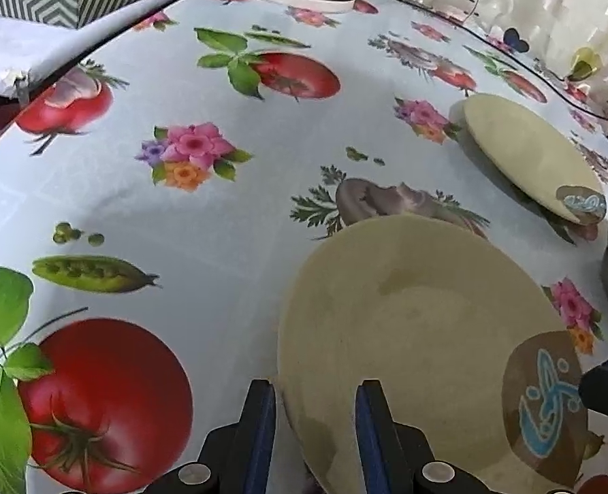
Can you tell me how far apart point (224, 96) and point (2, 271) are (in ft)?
0.551

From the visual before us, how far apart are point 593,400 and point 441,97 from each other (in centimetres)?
28.1

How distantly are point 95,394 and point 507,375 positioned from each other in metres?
0.168

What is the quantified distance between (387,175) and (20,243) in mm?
200

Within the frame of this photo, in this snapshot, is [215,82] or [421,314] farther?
[215,82]

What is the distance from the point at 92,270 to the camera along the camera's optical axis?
15.9cm

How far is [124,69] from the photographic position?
0.813ft

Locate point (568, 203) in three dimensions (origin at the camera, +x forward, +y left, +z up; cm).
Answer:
(27.7, -20.3, 3.8)

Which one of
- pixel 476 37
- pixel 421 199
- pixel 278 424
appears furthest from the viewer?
pixel 476 37

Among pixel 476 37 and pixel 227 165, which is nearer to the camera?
pixel 227 165

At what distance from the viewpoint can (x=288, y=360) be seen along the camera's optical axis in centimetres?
12.4

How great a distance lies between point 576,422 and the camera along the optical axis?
0.483ft

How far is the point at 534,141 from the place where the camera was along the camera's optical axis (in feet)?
1.066

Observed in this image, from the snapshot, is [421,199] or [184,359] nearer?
[184,359]

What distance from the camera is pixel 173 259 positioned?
0.565 feet

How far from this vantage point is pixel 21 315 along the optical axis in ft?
0.453

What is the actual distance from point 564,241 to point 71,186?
31.4 cm

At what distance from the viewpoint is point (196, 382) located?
0.470ft

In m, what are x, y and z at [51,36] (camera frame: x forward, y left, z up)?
(0.264, 0.203, 0.176)

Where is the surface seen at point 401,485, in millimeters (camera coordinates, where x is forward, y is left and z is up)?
(70, -19, -46)

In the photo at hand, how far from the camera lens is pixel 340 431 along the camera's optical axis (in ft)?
0.400

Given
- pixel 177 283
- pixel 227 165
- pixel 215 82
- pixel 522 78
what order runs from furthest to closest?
pixel 522 78, pixel 215 82, pixel 227 165, pixel 177 283

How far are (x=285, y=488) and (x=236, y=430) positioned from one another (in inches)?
2.17
